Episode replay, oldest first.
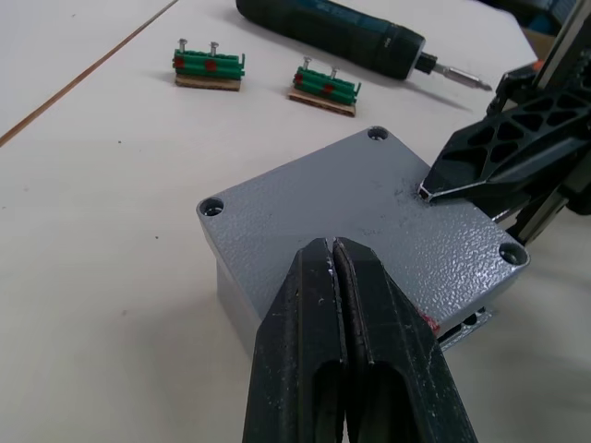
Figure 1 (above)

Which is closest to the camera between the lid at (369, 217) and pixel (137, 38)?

lid at (369, 217)

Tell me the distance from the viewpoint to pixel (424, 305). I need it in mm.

96

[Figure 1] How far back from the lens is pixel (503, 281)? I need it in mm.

103

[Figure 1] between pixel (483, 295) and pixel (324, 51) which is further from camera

pixel (324, 51)

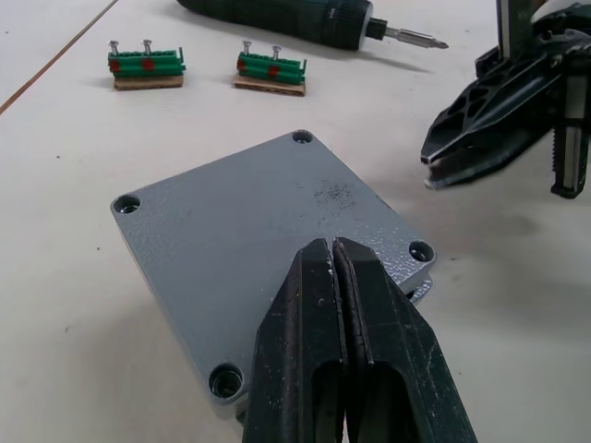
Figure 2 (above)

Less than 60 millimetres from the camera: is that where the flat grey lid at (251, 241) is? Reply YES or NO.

NO

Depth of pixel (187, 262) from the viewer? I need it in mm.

101

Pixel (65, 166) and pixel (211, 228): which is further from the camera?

pixel (65, 166)

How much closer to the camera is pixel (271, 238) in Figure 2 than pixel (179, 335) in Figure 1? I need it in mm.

28

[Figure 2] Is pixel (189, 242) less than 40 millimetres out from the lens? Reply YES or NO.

NO

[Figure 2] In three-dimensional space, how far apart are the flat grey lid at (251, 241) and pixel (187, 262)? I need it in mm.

19

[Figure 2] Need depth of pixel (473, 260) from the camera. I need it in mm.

174

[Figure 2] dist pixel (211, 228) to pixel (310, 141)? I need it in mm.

56

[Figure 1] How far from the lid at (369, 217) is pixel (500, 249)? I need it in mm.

41

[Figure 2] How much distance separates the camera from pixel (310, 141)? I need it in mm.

141

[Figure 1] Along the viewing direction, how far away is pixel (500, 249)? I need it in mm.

110

